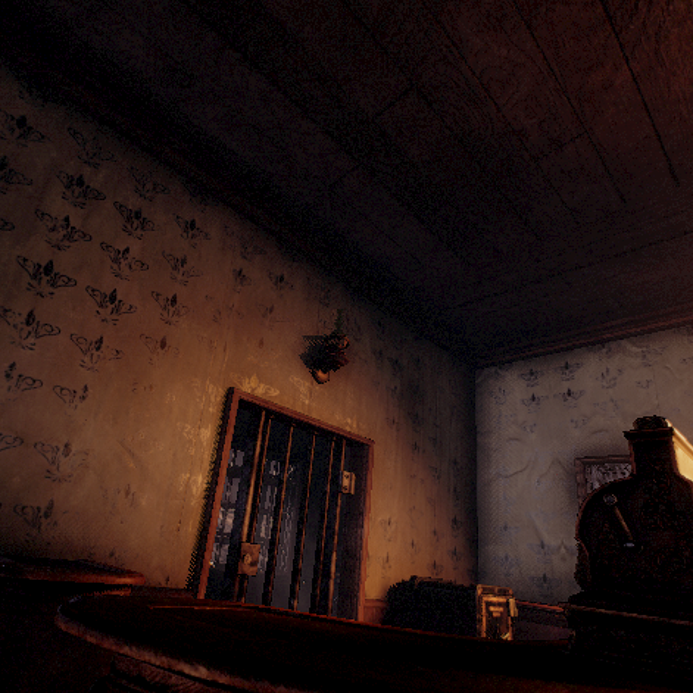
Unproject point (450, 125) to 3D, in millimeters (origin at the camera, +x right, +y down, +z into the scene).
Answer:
(692, -1480, 3352)

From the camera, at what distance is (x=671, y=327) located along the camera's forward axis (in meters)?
5.14

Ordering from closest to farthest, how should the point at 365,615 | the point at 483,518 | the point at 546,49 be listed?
the point at 546,49 < the point at 365,615 < the point at 483,518

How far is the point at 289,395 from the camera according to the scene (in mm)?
3906

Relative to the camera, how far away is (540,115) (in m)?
3.25

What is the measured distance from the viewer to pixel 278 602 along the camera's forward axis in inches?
219

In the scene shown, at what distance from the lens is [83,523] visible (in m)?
2.50

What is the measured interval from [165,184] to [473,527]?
192 inches

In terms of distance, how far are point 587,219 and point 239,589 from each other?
397 centimetres

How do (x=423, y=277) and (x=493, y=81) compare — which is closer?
(x=493, y=81)

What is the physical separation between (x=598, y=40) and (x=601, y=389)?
363cm

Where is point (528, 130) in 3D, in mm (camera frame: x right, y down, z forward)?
(1203, -1432, 3355)

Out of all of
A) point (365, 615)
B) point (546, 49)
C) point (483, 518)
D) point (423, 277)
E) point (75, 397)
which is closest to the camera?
point (75, 397)

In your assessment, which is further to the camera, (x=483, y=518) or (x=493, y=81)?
(x=483, y=518)

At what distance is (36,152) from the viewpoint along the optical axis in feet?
9.26

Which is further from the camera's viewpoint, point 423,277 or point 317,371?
point 423,277

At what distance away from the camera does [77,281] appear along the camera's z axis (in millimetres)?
2813

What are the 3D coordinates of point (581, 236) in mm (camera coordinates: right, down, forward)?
(1993, -927, 4274)

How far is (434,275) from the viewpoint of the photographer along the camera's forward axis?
195 inches

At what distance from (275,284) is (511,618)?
357 cm

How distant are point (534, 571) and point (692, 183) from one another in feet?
12.7

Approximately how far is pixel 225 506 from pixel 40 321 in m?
3.49

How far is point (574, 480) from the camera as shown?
5.19 metres
